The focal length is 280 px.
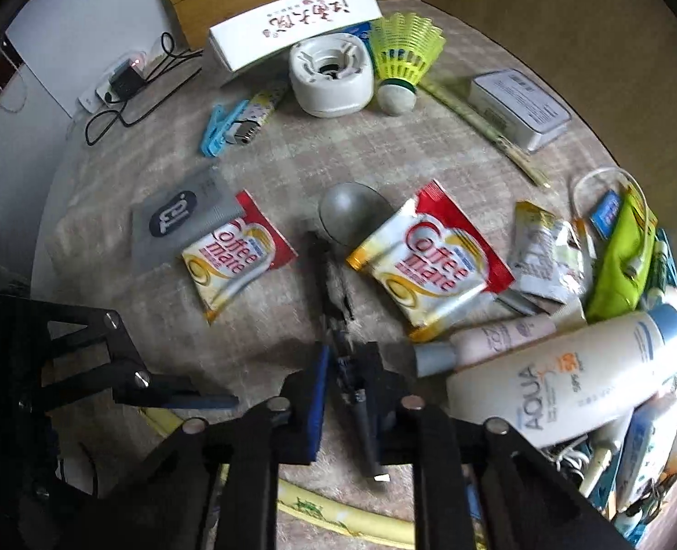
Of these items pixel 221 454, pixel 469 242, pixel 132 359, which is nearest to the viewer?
pixel 221 454

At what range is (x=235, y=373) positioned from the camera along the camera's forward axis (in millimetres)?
131

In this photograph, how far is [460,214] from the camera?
0.123 meters

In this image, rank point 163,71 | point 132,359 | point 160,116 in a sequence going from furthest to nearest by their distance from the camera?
point 163,71 > point 160,116 > point 132,359

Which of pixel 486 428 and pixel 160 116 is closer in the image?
pixel 486 428

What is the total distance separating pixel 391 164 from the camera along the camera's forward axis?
0.160 meters

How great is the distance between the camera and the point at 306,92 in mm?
145

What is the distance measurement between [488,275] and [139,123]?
1.139 feet

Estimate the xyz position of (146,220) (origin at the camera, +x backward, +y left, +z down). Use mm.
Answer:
(-152, 128, -36)

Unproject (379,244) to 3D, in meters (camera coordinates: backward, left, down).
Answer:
(-0.133, -0.020, -0.015)

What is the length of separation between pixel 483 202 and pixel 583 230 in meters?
0.075

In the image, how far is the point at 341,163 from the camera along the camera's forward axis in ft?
0.536

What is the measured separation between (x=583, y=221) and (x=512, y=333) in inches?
4.12

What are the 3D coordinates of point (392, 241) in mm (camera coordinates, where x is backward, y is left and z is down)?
(-133, -26, -16)

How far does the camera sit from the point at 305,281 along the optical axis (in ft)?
0.468

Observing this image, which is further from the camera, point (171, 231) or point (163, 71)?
point (163, 71)

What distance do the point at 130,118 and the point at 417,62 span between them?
0.316 meters

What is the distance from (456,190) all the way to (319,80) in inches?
4.12

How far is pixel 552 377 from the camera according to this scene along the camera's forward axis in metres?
0.080

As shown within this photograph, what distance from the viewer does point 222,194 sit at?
14.9 cm

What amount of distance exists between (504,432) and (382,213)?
4.56 inches

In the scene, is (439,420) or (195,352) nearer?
(439,420)

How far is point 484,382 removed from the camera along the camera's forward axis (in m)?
0.093
